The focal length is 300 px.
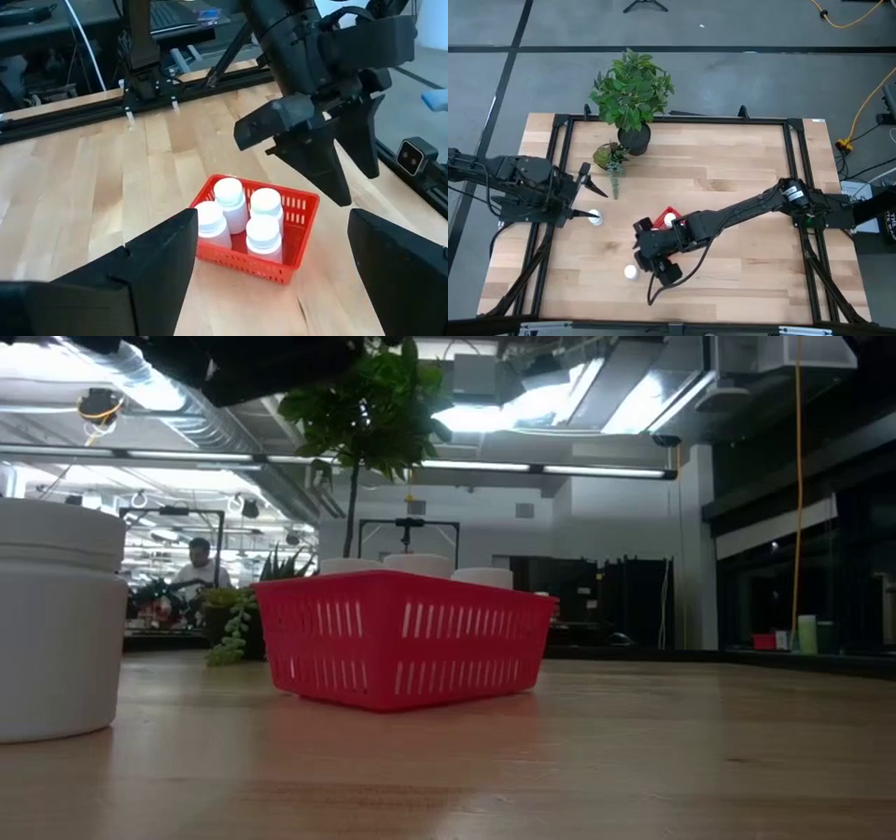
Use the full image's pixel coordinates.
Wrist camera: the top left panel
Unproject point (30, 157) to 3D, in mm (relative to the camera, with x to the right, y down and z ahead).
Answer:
(-403, -22, 661)

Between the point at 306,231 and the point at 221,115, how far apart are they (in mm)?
407

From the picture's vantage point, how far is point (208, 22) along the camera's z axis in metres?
1.053

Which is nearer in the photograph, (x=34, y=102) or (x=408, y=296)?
(x=408, y=296)

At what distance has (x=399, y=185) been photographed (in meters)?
0.445

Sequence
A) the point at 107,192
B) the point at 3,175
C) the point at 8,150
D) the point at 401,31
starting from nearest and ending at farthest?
the point at 401,31
the point at 107,192
the point at 3,175
the point at 8,150

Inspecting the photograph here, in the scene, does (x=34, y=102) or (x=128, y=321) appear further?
(x=34, y=102)

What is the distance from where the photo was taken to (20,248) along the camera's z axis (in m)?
0.464

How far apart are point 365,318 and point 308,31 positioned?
0.954ft

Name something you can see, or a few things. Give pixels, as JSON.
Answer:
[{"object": "red basket", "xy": [294, 245]}]

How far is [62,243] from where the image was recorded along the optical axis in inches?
18.04

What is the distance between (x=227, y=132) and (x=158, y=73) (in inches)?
9.36

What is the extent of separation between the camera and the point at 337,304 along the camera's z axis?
324mm

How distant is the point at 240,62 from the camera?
34.15 inches

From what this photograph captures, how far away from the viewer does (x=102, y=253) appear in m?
0.434

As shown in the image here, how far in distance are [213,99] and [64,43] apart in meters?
0.566

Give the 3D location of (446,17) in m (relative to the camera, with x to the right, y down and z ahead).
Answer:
(2.036, -1.374, 2.600)

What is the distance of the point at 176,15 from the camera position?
3.624 feet
